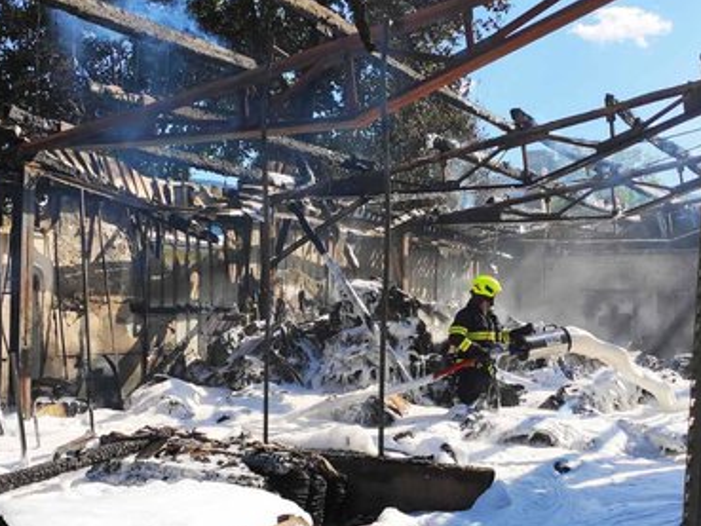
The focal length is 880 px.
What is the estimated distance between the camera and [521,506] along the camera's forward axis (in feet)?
22.3

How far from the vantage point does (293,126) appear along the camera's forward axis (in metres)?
7.86

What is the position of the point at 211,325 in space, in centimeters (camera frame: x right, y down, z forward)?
(-228, 104, 1440)

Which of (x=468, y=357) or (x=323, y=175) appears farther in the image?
(x=323, y=175)

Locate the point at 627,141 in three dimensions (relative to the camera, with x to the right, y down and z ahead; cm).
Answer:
(301, -131, 955)

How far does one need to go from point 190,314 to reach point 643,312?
15001 mm

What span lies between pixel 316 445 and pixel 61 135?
14.0ft

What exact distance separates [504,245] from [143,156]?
1431 cm

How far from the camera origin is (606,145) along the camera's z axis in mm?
9836

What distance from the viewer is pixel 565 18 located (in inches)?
247

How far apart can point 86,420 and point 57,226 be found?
2.95m

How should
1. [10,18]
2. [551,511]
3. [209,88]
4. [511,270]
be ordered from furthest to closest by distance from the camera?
1. [511,270]
2. [10,18]
3. [209,88]
4. [551,511]

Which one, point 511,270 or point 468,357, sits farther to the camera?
point 511,270

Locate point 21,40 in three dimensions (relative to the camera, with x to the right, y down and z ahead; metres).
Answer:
(-5.92, -3.99, 16.08)

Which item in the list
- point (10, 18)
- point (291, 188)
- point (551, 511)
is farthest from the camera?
point (10, 18)

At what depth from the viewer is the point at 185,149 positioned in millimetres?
13639

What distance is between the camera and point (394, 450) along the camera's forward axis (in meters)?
8.34

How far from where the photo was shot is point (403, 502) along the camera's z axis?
23.6 ft

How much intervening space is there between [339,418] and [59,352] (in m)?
3.95

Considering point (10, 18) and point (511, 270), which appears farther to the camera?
point (511, 270)

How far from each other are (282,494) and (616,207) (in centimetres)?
978

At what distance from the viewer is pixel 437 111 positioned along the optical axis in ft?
60.0

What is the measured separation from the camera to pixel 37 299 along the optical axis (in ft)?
36.7
